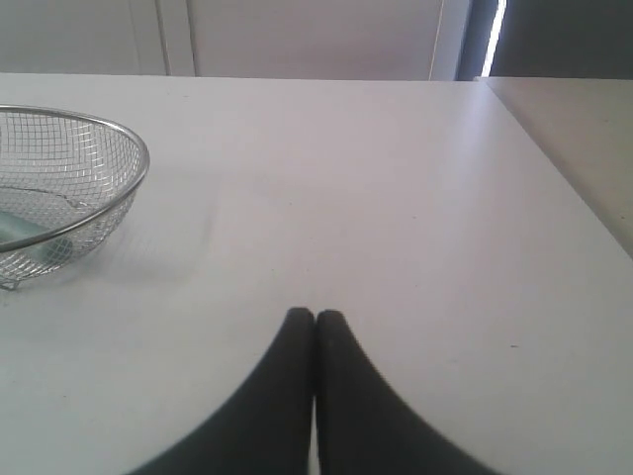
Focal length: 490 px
(1) closer to camera: the point at (29,230) or the point at (226,439)?
Solution: The point at (226,439) is in front.
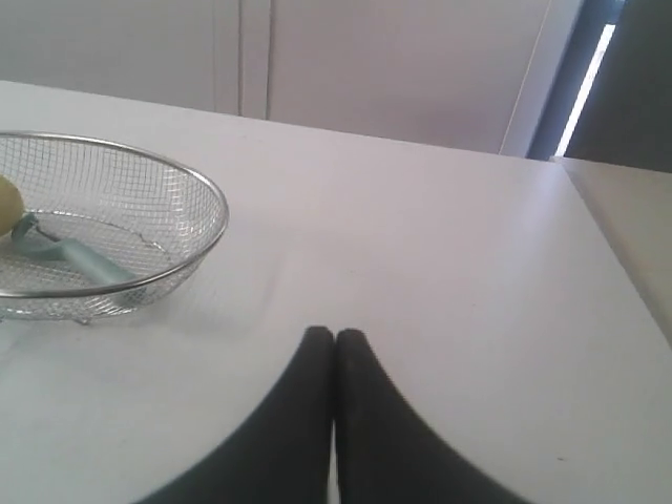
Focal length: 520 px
(2) closer to camera: the point at (403,37) or the point at (161,307)?
Solution: The point at (161,307) is in front.
